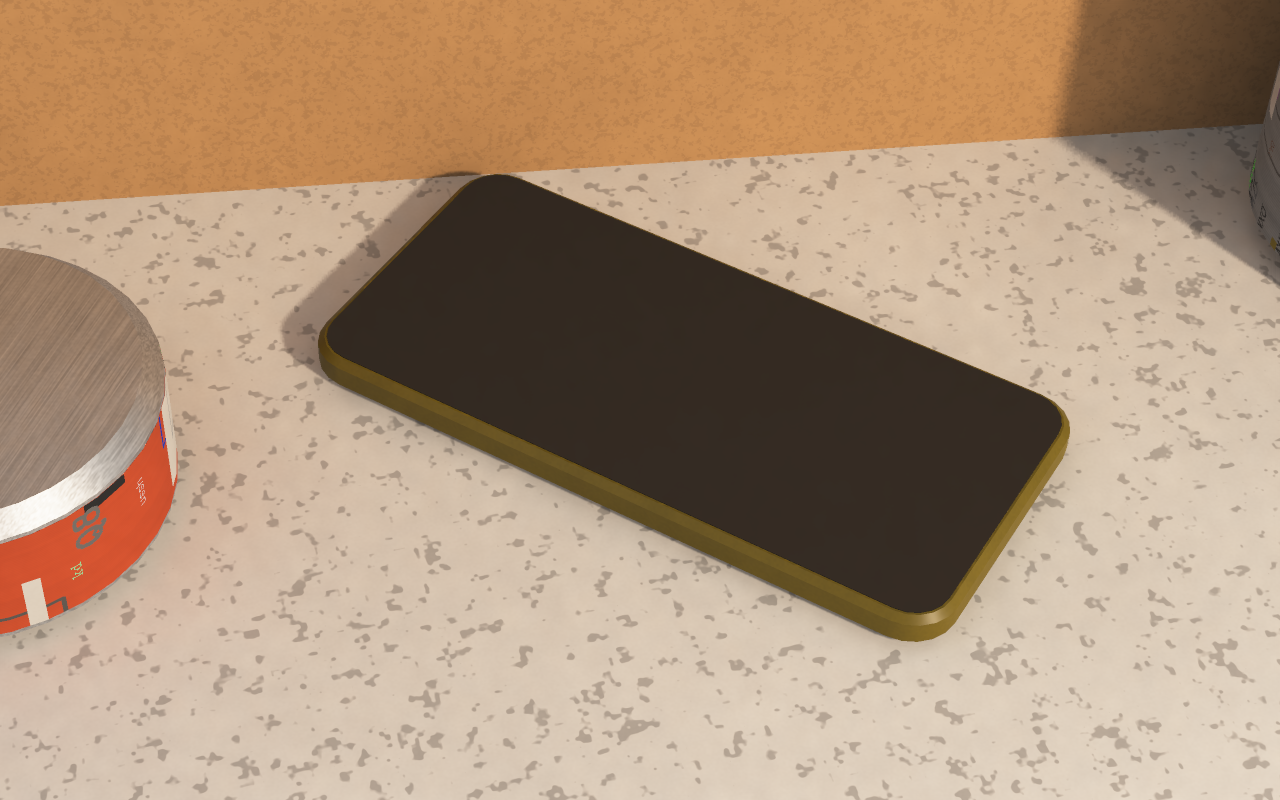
* **the phone at (702, 402) depth value:** 54 centimetres
* **estimated 3D distance, the phone at (702, 402) to the spot at (250, 73):** 13 centimetres
* **Euclidean the spot at (163, 452)–the spot at (725, 361):** 12 centimetres
* **the spot at (163, 452) distance from lens:** 51 centimetres
* **distance camera to the spot at (250, 73):** 57 centimetres
* **depth of the spot at (390, 452):** 54 centimetres
